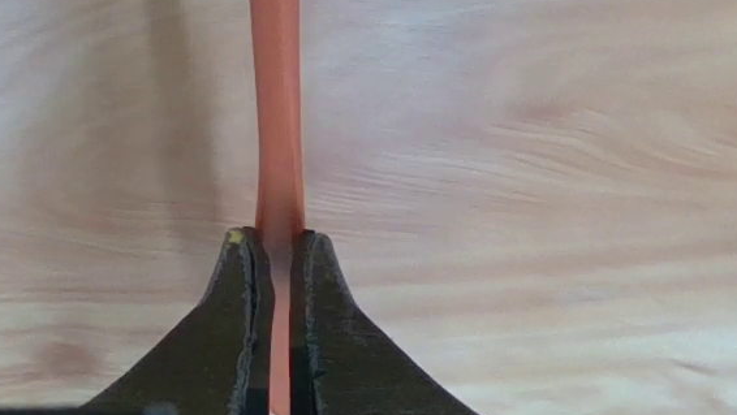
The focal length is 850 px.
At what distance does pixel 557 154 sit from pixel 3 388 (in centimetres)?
14.5

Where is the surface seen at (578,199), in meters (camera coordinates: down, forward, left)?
(-0.002, 0.217, -0.052)

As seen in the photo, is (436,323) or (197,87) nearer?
(197,87)

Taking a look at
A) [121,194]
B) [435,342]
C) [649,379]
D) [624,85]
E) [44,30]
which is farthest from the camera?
[649,379]

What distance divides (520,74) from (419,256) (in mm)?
51

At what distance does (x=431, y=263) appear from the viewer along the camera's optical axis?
0.704 ft

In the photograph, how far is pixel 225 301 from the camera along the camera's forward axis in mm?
108

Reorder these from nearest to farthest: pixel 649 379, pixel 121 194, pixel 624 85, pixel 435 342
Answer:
pixel 121 194
pixel 624 85
pixel 435 342
pixel 649 379

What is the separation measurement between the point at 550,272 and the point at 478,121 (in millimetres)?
50

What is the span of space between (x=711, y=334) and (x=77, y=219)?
0.585 feet

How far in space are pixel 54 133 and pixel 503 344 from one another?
0.13 meters

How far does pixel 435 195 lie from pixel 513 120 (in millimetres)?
26

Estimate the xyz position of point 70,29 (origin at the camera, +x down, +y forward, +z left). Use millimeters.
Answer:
(-36, 163, 60)

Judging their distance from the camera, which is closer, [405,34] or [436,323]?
[405,34]

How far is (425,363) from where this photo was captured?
0.23 m

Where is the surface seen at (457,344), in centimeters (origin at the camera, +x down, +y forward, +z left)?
(3.6, 22.9, -2.3)

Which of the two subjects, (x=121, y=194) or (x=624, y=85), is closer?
(x=121, y=194)

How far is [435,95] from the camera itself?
193 millimetres

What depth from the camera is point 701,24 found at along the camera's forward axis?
0.20 metres

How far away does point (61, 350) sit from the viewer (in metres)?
0.20

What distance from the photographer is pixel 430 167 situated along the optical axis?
201 millimetres

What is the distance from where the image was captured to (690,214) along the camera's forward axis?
0.23 meters

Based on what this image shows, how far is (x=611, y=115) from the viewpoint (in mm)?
208
